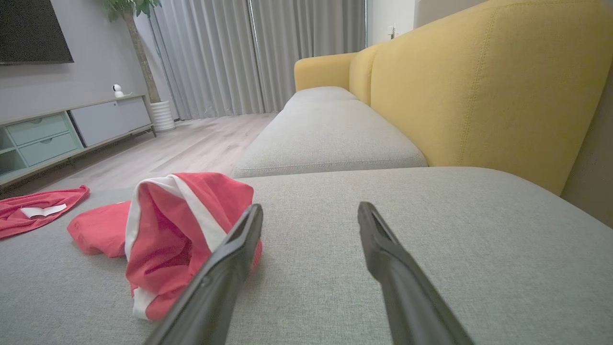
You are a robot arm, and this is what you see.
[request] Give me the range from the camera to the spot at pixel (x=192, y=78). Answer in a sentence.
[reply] The distance between the camera and the spot at pixel (x=192, y=78) comes out to 3.59 metres.
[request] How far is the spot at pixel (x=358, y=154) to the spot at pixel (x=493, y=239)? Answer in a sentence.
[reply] A string stretched from the spot at pixel (x=358, y=154) to the spot at pixel (x=493, y=239) would measure 0.41 metres.
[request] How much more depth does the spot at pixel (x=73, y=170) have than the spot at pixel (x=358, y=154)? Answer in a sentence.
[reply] The extra depth of the spot at pixel (x=73, y=170) over the spot at pixel (x=358, y=154) is 1.35 metres.
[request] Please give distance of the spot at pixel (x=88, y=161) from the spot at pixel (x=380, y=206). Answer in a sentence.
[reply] The straight-line distance between the spot at pixel (x=88, y=161) and the spot at pixel (x=380, y=206) is 2.86 metres.
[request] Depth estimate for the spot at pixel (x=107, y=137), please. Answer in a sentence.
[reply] The distance between the lens and the spot at pixel (x=107, y=137) is 2.17 metres.
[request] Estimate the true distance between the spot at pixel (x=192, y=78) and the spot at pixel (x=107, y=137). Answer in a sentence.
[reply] distance from the spot at pixel (x=192, y=78) to the spot at pixel (x=107, y=137) is roughly 1.89 metres
